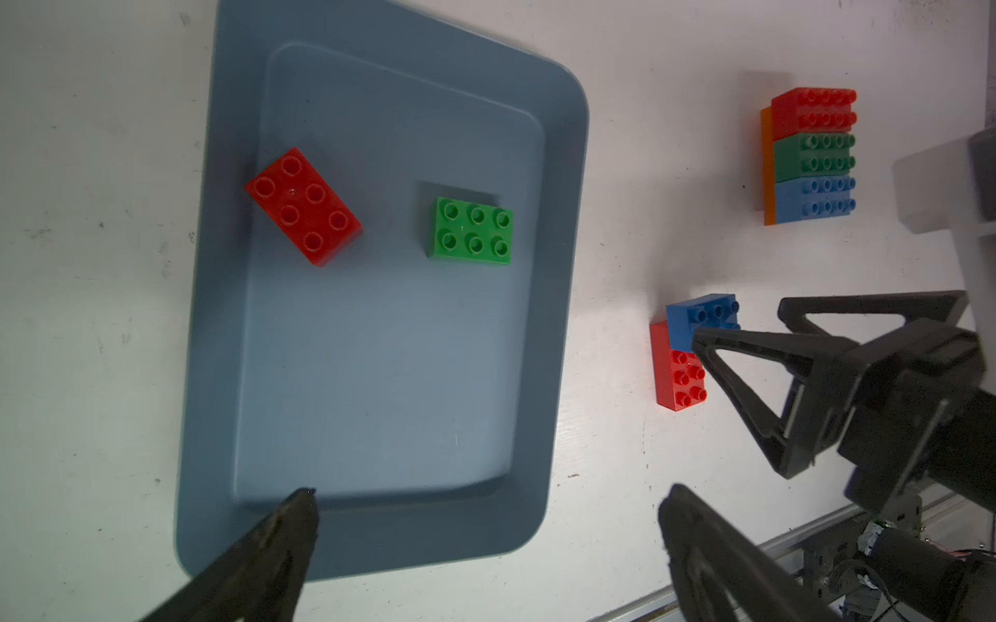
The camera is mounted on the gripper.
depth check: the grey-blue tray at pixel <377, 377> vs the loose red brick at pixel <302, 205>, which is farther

grey-blue tray

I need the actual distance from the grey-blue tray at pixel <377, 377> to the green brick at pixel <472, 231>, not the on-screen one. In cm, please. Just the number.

10.2

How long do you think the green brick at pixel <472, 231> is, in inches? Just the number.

2.0

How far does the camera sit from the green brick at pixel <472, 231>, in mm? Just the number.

208

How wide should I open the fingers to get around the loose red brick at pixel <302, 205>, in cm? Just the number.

3.1

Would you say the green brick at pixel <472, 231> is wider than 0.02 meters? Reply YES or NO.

YES.

